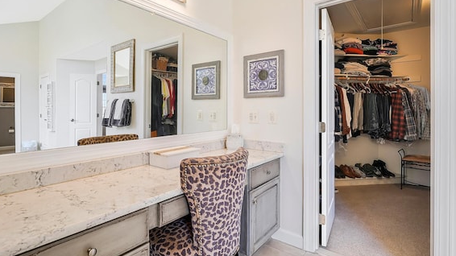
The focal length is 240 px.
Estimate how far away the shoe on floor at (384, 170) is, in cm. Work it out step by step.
Opposite edges: (375, 159), (390, 177)
Physical size across the line of sight ≈ 38.1 cm
Size in pixels = sqrt((390 - 375)^2 + (177 - 159)^2) = 23 px
Distance from the camera = focal length * physical size / size in pixels = 240 * 38.1 / 23 = 397.6 cm
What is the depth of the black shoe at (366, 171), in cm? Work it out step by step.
Opposite edges: (360, 168), (375, 168)
Physical size across the line of sight ≈ 24.6 cm
Size in pixels = 375 - 360 = 15 px
Distance from the camera = focal length * physical size / size in pixels = 240 * 24.6 / 15 = 393.6 cm
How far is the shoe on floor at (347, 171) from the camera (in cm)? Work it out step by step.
Opposite edges: (342, 164), (353, 178)
Physical size across the line of sight ≈ 27.9 cm
Size in pixels = sqrt((353 - 342)^2 + (178 - 164)^2) = 18 px
Distance from the camera = focal length * physical size / size in pixels = 240 * 27.9 / 18 = 372.0 cm
